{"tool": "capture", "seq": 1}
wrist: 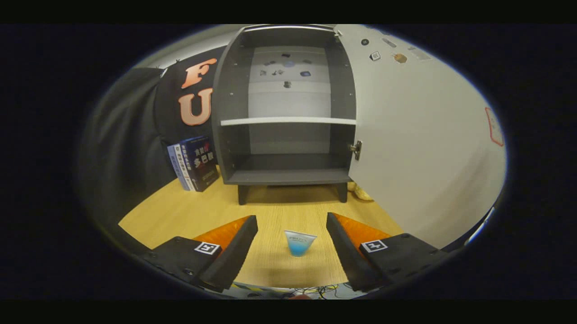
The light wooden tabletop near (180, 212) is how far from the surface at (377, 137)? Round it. 65 cm
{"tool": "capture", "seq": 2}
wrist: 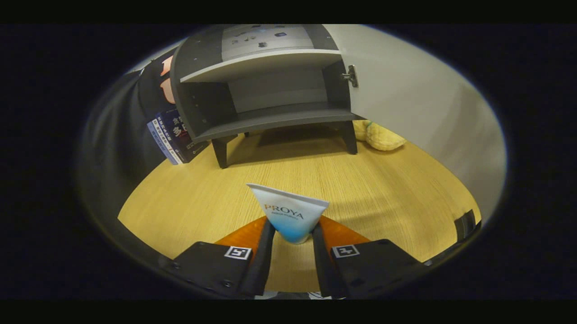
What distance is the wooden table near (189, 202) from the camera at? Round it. 25 cm
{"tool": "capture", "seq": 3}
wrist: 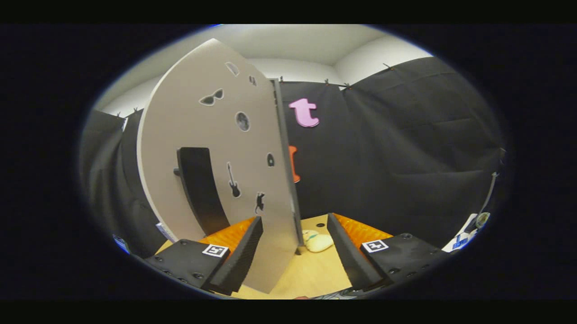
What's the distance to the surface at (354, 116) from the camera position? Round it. 107 cm
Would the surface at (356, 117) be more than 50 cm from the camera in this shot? yes
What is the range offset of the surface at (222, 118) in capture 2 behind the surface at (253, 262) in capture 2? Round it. 32 cm
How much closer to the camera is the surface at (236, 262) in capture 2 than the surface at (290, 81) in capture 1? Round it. 52 cm
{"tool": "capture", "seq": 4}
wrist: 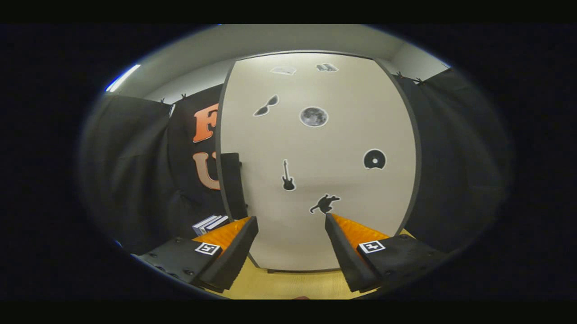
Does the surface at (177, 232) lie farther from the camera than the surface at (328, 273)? yes
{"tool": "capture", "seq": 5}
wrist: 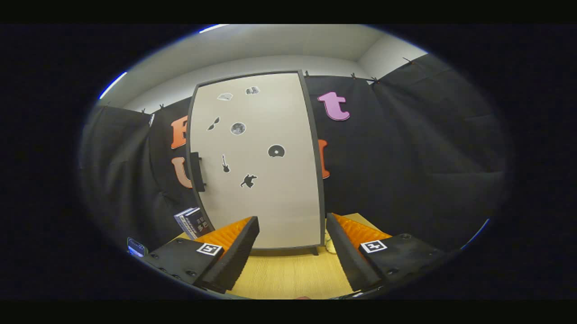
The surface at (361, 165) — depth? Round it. 100 cm
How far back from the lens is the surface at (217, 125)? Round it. 38 cm
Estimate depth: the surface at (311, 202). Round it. 41 cm
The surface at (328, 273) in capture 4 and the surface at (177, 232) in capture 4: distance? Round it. 112 cm
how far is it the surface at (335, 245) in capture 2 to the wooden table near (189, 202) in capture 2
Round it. 30 cm
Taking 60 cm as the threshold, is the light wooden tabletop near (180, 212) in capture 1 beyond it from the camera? no
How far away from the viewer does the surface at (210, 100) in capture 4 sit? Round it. 89 cm
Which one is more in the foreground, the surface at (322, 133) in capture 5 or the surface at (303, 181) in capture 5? the surface at (303, 181) in capture 5
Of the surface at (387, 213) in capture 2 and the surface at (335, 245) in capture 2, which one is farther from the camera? the surface at (387, 213) in capture 2
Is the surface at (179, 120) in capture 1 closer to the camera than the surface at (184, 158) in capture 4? yes
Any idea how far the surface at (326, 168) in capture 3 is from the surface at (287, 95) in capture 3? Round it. 68 cm
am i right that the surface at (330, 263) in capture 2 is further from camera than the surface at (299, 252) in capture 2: no
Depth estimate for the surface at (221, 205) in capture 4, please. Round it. 87 cm
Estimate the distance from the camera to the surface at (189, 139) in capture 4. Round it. 90 cm
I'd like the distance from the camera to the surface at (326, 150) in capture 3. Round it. 104 cm
